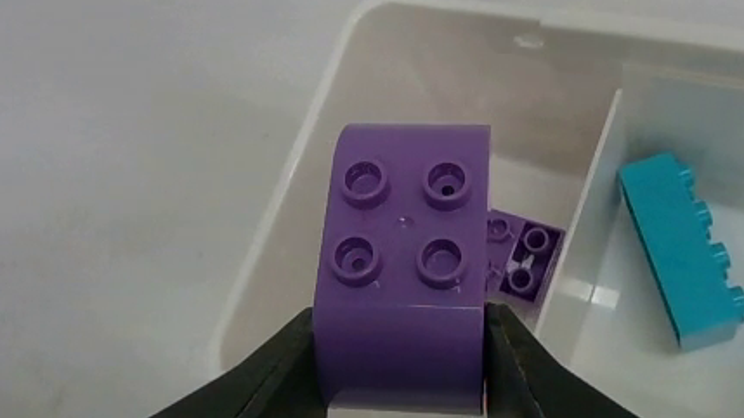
> Jaw opening for the purple brick @ [399, 300] in cm?
3.1 cm.
> Give an estimate of the overall length of the purple brick @ [399, 300]. (Unit: cm)
5.6 cm.
> I need the actual distance from the purple brick @ [399, 300] to the small teal brick @ [708, 306], not the on-screen one. (Unit: cm)
13.3 cm.
